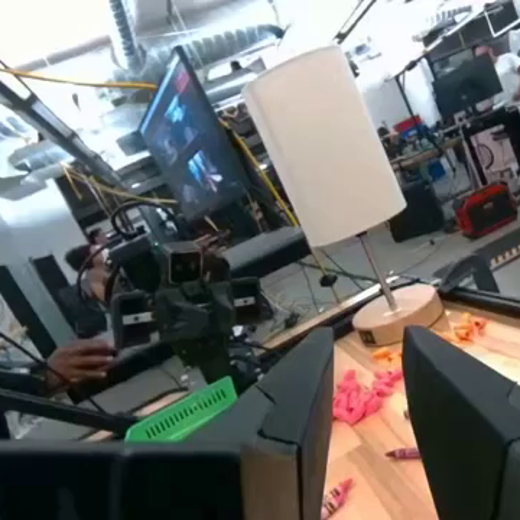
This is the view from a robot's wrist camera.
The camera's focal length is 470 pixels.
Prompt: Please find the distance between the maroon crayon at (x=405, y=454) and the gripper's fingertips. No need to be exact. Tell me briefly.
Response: The maroon crayon at (x=405, y=454) sits 0.36 meters from the gripper's fingertips.

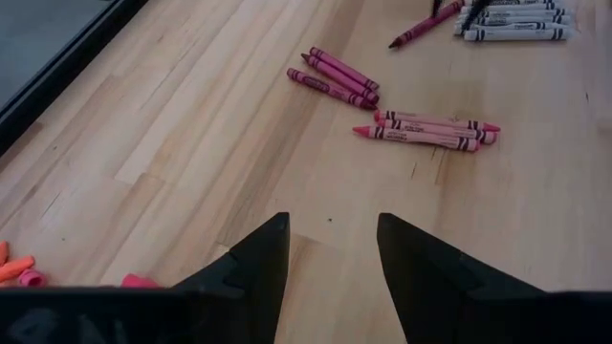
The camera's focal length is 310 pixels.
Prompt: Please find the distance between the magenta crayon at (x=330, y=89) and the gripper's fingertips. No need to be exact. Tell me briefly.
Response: The magenta crayon at (x=330, y=89) sits 0.18 meters from the gripper's fingertips.

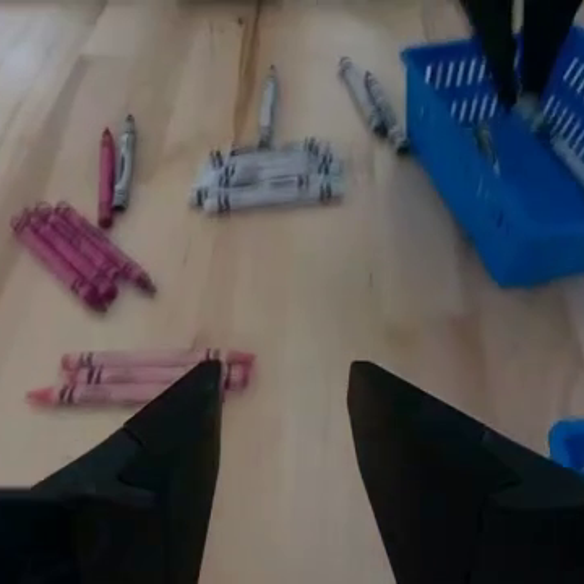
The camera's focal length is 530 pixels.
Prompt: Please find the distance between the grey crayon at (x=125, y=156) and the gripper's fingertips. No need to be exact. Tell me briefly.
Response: The grey crayon at (x=125, y=156) sits 0.27 meters from the gripper's fingertips.

